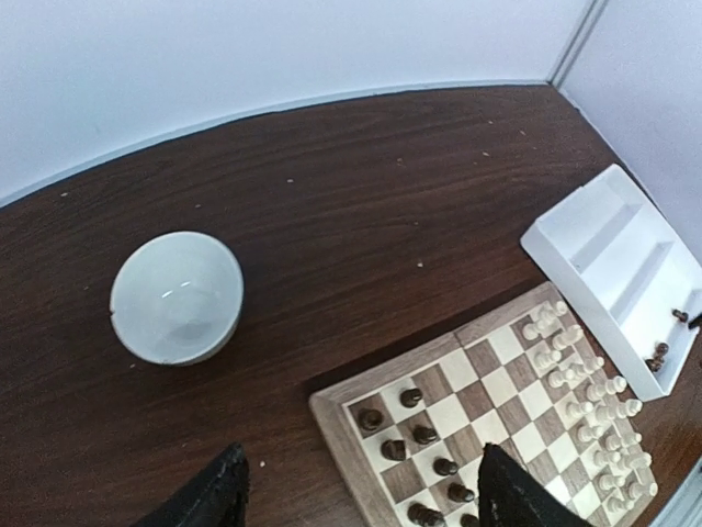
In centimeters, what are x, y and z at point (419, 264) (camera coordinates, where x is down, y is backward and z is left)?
(-1.1, -39.0, -6.2)

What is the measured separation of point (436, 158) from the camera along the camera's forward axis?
0.472 m

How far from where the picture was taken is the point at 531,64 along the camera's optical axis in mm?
622

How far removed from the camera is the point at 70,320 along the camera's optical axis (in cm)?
30.4

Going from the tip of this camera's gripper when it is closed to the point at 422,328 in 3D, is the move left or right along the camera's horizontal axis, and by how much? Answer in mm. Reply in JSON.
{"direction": "right", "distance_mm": 59}

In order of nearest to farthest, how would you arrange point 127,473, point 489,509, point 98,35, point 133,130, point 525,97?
point 489,509 < point 127,473 < point 98,35 < point 133,130 < point 525,97

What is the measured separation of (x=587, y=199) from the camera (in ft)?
1.523

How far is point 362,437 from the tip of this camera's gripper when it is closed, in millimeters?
201

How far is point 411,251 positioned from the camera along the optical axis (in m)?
0.397

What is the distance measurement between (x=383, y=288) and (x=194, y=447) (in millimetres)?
236

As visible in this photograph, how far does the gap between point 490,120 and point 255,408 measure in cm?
53.3

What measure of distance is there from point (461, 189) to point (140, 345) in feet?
1.307

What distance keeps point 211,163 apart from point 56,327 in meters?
0.268

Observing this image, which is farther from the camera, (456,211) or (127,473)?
(456,211)

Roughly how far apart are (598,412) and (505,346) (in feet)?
0.425

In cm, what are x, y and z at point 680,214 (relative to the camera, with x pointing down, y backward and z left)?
(-11.6, -52.7, -62.3)

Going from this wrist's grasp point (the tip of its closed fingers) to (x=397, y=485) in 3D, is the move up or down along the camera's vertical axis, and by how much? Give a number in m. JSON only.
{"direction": "down", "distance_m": 0.117}

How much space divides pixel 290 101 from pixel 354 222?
9.53 inches

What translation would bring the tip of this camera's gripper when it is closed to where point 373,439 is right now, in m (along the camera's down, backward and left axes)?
(0.081, -0.186, -0.009)

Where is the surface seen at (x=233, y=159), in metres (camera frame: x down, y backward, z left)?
(-0.142, -0.426, 0.159)

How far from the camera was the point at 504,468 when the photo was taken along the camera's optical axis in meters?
0.076

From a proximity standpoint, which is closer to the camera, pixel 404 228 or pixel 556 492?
pixel 556 492

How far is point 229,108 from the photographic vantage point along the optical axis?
0.467 meters

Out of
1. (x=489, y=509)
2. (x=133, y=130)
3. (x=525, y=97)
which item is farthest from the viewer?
(x=525, y=97)

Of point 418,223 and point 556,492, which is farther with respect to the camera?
point 418,223

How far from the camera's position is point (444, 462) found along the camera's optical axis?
269mm

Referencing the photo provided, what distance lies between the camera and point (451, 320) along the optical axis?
0.365 m
